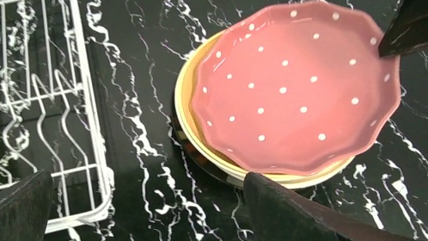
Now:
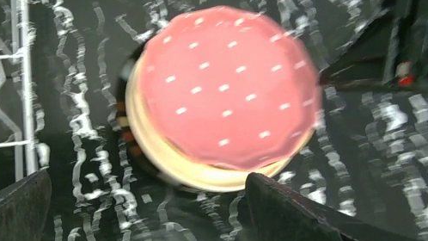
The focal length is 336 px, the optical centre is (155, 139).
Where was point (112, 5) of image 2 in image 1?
[154, 34]
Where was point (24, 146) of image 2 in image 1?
[92, 170]
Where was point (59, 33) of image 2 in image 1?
[112, 65]
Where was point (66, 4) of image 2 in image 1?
[112, 40]
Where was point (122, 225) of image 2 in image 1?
[197, 237]
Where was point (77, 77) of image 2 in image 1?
[132, 101]
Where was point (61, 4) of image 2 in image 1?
[108, 41]
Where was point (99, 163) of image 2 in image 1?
[166, 177]
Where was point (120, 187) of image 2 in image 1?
[187, 200]
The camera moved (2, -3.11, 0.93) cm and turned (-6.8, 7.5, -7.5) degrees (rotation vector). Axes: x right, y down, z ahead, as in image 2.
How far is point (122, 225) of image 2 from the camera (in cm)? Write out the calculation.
Same point in image 1: (197, 237)
Lens distortion: small
With the camera's turn undone = (197, 237) rotated by (6.8, -7.5, 7.5) degrees = (142, 196)
Parallax in y = 196 - 225 = -29 px
Pixels from centre = 196 - 139 = 57 px
Depth = (focal length · move down - pixels from centre · move ahead) / parallax = (336 · (-3.11) - 57 · 0.93) / (-29) = (-1044.96 - 53.01) / (-29) = -1097.97 / (-29) = 37.9 cm
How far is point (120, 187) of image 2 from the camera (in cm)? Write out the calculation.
Same point in image 1: (187, 200)
Lens distortion: small
With the camera's turn undone = (187, 200) rotated by (6.8, -7.5, 7.5) degrees = (137, 160)
Parallax in y = 160 - 187 = -27 px
Pixels from centre = 160 - 139 = 21 px
Depth = (focal length · move down - pixels from centre · move ahead) / parallax = (336 · (-3.11) - 21 · 0.93) / (-27) = (-1044.96 - 19.53) / (-27) = -1064.49 / (-27) = 39.4 cm
